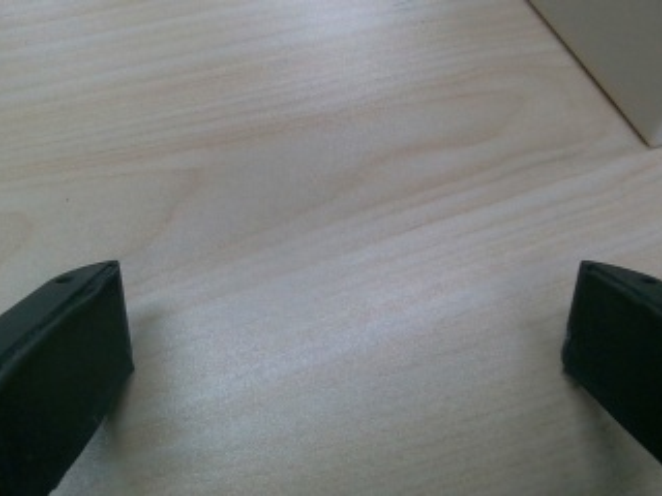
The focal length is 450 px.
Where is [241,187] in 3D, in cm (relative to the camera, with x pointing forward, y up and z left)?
(14.9, 2.1, 3.0)

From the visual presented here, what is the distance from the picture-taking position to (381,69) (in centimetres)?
18.0

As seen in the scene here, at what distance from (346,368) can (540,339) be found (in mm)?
56

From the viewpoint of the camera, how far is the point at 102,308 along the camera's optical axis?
81mm

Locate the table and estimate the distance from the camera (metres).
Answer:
(276,207), 0.146 metres

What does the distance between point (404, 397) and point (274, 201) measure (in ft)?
0.237

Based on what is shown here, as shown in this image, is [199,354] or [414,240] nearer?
[199,354]

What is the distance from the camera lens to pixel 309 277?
0.135 m

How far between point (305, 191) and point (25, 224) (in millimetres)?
92

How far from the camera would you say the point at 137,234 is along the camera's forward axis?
0.139m

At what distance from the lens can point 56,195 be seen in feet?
0.476

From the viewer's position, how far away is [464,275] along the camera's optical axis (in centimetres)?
13.8

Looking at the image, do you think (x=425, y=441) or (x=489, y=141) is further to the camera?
(x=489, y=141)

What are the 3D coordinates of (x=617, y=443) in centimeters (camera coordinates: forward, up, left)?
(10.1, -4.2, -6.2)

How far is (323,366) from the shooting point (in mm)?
123

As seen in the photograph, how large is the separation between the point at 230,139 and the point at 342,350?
0.279 feet

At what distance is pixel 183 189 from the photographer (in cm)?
14.8

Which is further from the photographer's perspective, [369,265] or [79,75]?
[79,75]
